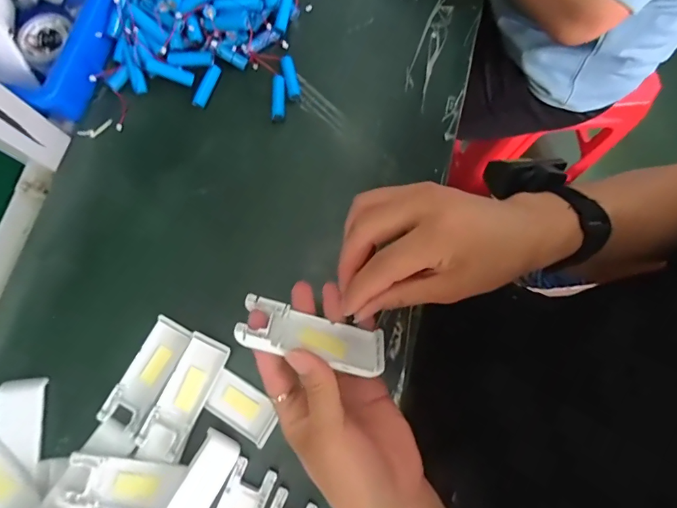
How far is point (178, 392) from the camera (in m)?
0.38
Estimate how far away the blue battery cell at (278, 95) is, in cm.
47.4
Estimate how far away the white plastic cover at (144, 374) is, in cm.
39.9
